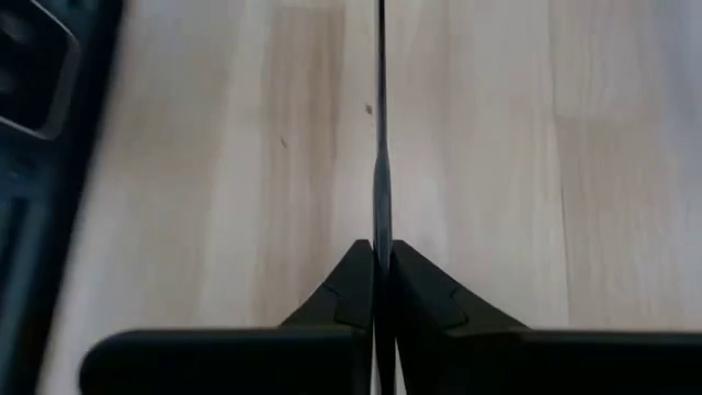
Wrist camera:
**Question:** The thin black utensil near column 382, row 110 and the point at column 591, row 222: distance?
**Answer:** 3.8 inches.

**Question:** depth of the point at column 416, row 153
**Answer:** 5.6 inches.

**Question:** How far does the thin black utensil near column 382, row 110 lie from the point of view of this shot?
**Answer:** 5.7 inches.

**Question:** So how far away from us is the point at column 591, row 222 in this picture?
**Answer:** 5.6 inches.

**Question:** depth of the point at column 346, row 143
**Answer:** 5.6 inches.

